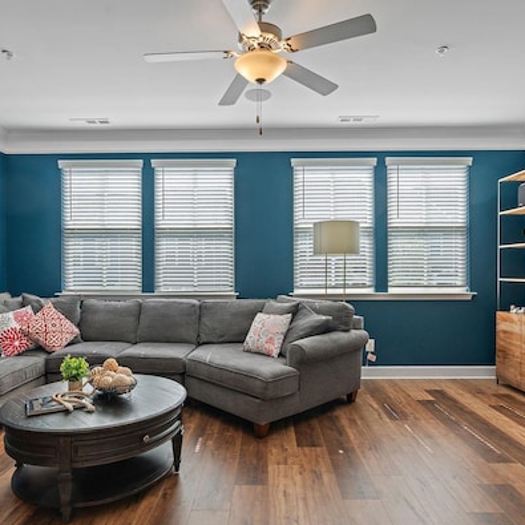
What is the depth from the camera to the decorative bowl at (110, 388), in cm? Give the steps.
Edges: (90, 384), (136, 380)
Physical size across the view: about 27.4 cm
Size in pixels = sqrt((136 - 90)^2 + (384 - 380)^2) = 46 px
Focal length: about 450 px
Depth = focal length * physical size / size in pixels = 450 * 27.4 / 46 = 268.0 cm
